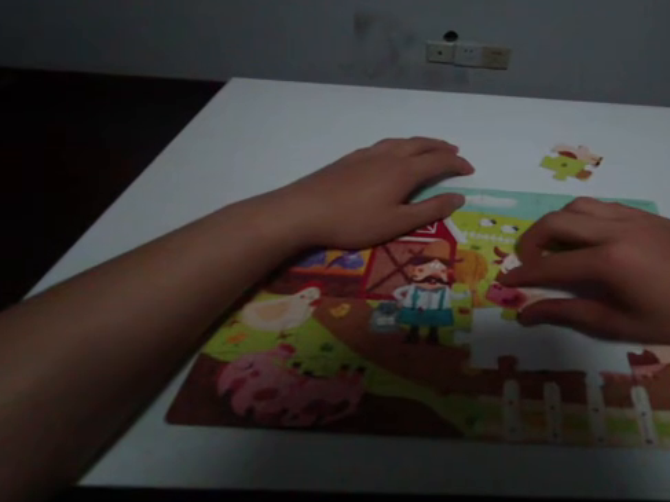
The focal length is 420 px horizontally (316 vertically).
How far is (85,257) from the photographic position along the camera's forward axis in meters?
0.36

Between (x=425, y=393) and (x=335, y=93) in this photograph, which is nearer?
(x=425, y=393)

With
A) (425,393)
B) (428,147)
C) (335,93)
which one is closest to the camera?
(425,393)

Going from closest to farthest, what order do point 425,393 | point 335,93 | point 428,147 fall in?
point 425,393
point 428,147
point 335,93

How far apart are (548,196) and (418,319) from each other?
17.3cm

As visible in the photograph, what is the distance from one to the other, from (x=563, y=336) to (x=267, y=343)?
18.5cm

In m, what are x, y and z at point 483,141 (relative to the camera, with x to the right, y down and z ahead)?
(0.137, -0.137, 0.374)

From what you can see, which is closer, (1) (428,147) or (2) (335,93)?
(1) (428,147)

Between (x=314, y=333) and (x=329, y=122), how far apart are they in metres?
0.25

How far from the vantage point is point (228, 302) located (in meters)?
0.30

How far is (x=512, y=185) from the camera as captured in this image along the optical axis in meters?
0.34

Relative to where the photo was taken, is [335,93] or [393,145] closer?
[393,145]

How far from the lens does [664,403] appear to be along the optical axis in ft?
0.73

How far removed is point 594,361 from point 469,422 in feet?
0.29

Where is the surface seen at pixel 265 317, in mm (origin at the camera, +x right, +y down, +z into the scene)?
(-38, 53, 313)

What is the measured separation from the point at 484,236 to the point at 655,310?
141 millimetres

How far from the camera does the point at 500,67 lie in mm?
1109

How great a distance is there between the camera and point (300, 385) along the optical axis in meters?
0.28

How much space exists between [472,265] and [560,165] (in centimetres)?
16.1

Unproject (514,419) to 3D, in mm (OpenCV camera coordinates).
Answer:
(100, 124, 239)

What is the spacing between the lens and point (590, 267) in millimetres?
213

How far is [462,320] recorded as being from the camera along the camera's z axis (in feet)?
0.92

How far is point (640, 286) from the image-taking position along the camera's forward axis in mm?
195
